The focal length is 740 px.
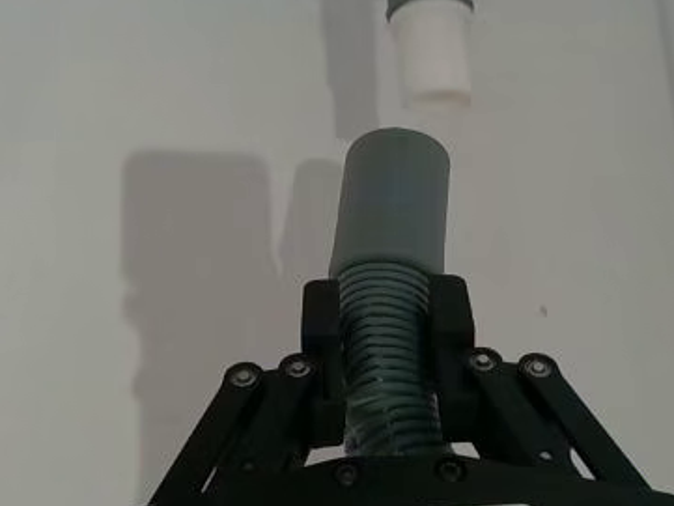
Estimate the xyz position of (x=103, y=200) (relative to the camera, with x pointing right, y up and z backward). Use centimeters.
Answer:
(-8.0, 1.8, -25.2)

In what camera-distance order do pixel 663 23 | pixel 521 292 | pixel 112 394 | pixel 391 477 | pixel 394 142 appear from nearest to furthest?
1. pixel 391 477
2. pixel 394 142
3. pixel 112 394
4. pixel 521 292
5. pixel 663 23

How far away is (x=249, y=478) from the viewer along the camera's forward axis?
0.117 metres

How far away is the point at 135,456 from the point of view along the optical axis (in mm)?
238

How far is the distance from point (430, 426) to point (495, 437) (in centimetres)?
1.6

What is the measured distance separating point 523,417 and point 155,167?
0.170 m

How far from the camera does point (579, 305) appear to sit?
33.6cm

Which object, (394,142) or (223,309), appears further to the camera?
(223,309)

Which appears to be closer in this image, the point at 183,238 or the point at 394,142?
the point at 394,142

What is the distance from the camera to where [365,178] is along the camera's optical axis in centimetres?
18.1

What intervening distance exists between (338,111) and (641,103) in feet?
0.621

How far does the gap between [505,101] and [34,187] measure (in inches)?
8.42

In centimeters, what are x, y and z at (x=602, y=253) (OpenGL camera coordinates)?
(12.8, 0.0, -35.1)

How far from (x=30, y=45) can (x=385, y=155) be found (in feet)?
0.485

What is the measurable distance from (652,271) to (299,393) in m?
0.273

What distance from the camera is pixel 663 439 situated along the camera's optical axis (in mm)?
338

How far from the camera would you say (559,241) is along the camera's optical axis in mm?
340

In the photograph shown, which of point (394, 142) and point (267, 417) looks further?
point (394, 142)

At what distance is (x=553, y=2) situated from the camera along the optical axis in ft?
1.252

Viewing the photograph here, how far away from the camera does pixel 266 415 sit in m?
0.142

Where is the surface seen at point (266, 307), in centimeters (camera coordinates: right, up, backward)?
(-2.6, -1.9, -26.8)

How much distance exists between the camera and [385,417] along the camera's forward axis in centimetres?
15.4

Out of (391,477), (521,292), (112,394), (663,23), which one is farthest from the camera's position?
(663,23)
